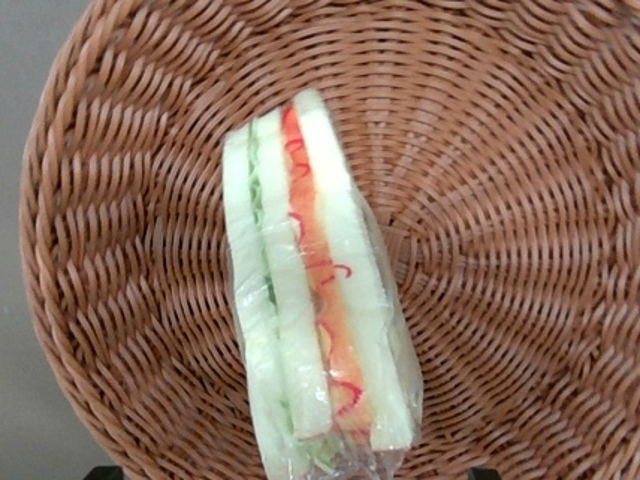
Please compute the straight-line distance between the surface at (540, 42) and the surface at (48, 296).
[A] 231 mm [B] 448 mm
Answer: A
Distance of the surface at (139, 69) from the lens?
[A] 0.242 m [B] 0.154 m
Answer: A
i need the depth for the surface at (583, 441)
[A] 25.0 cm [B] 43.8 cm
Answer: A
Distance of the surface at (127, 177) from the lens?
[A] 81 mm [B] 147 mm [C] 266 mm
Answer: C
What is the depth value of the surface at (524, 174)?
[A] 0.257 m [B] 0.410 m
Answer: A
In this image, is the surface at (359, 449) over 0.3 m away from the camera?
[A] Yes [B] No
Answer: B
